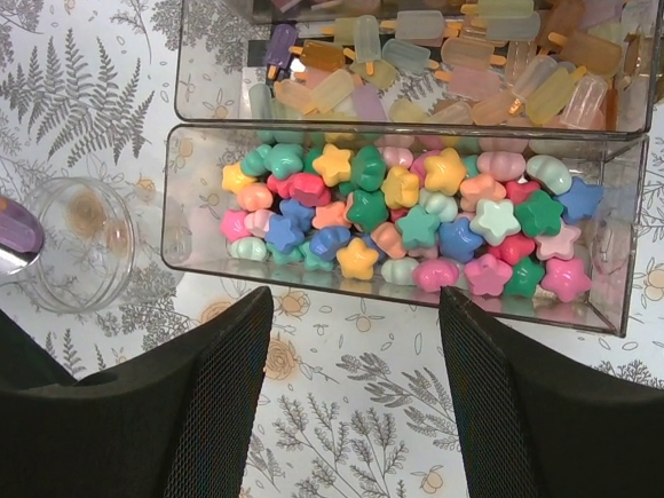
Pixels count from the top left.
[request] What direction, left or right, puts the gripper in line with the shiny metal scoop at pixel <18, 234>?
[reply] Left
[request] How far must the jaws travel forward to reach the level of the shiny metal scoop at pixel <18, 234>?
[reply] About 8 centimetres
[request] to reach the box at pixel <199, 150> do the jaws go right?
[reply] Nope
